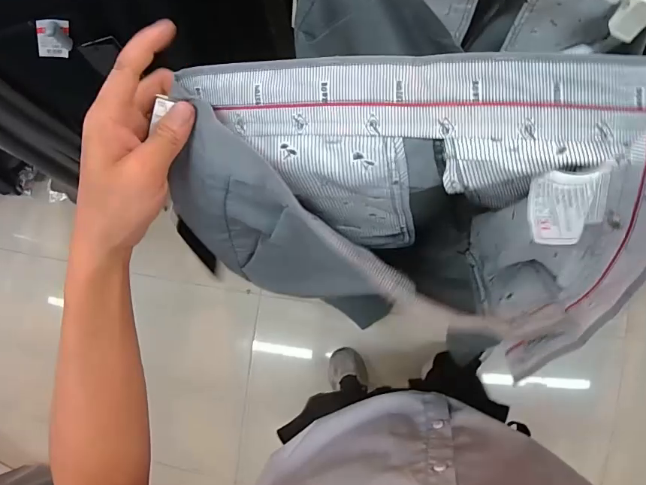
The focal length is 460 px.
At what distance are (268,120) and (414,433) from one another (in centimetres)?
29.7

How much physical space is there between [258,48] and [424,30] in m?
0.432

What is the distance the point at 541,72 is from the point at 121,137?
225mm

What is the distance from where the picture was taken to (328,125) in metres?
0.245

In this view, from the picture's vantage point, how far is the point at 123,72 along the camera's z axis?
0.232 meters

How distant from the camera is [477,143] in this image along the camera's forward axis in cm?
21.6

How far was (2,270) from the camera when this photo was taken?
4.892 ft

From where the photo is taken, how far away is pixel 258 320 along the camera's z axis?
1437mm

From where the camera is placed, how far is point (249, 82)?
0.250 meters

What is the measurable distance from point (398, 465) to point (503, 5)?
441 mm

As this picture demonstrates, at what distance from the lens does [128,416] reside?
0.971ft

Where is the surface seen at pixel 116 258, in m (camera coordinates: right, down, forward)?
(-0.129, 0.010, 0.268)

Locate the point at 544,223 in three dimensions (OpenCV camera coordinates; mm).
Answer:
(119, -11, 229)

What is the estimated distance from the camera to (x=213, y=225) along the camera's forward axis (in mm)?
336

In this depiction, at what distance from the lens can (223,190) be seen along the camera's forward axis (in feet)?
0.964

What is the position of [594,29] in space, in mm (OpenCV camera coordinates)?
(283, -226, 387)
